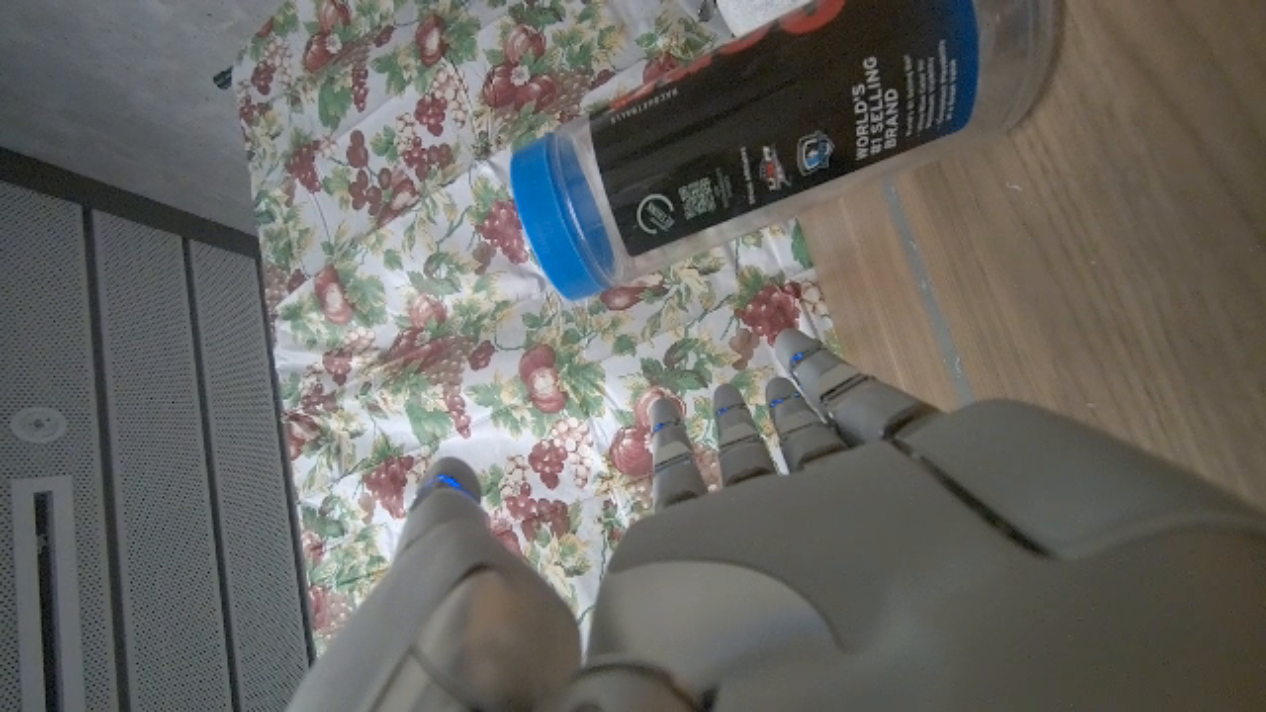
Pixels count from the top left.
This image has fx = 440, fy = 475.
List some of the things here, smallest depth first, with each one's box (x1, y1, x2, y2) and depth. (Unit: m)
- clear plastic jar: [510, 0, 1056, 299], 0.146 m
- floral tablecloth: [233, 0, 833, 647], 0.719 m

